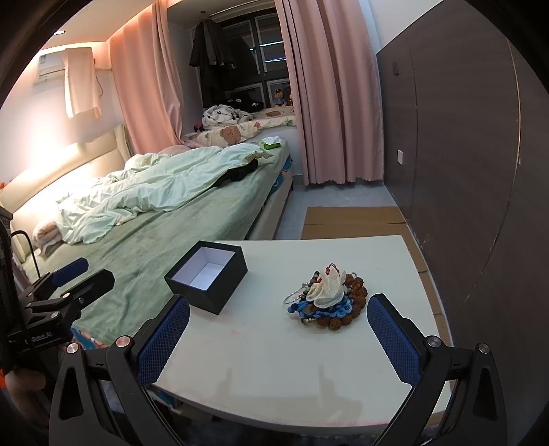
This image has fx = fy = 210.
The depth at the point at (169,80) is 4.6 feet.
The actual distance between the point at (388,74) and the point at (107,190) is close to 6.8 feet.
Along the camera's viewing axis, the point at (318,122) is 4.8 feet out.
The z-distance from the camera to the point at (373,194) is 5.2 feet.
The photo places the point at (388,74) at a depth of 3.3 feet.
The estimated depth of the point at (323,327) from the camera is 0.9 feet.
